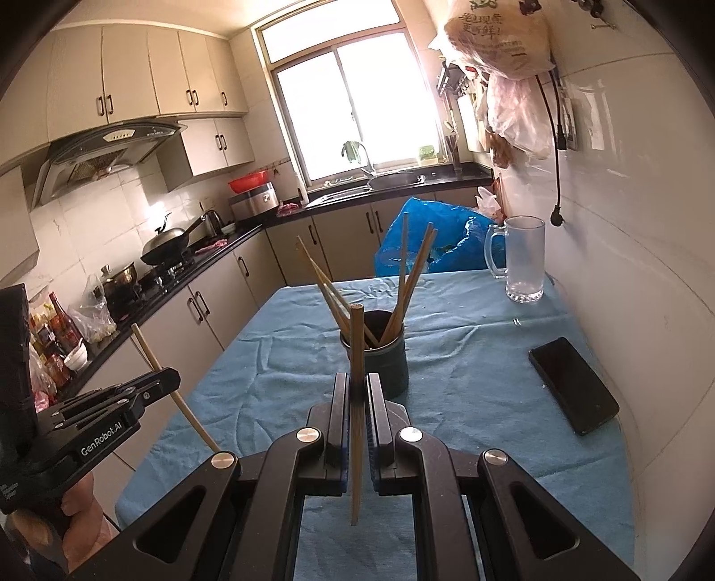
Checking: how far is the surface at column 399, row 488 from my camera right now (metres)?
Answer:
Approx. 0.06 m.
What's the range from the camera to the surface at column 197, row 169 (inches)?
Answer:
Approx. 55 in.
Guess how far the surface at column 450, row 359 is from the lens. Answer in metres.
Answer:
Approx. 0.40 m.
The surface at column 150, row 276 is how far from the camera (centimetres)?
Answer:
Approx. 130 cm.
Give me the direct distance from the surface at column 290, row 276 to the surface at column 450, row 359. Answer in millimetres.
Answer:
Approx. 1633 mm.
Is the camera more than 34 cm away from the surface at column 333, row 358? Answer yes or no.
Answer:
Yes.
